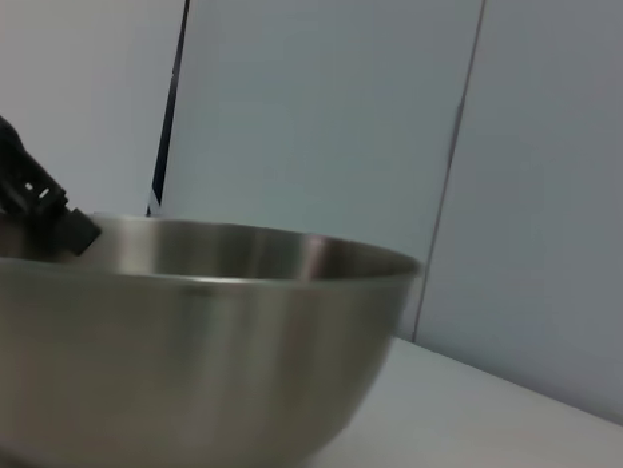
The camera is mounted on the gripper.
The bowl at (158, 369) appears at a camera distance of 10.8 in.
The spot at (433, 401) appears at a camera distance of 21.0 in.
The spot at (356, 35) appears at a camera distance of 30.0 in.
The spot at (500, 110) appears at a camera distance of 25.5 in.
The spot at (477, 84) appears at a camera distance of 26.2 in.
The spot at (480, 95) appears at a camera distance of 26.1 in.
